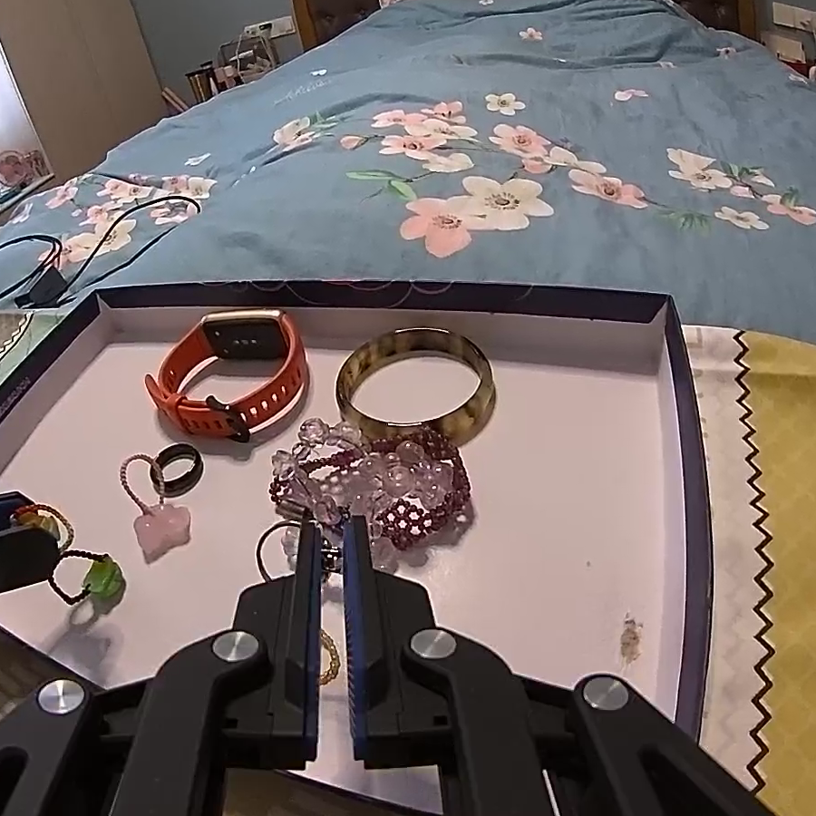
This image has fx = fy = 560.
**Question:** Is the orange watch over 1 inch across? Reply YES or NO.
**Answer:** YES.

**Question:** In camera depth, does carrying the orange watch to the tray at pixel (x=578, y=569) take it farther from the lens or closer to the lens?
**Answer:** Closer.

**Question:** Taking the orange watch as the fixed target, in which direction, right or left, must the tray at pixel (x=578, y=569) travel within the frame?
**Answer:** Left.

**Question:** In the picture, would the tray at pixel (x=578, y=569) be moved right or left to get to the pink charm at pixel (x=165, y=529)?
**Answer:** Left.

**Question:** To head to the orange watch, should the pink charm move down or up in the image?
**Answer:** Up.

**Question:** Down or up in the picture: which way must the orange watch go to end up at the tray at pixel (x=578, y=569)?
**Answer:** Down.

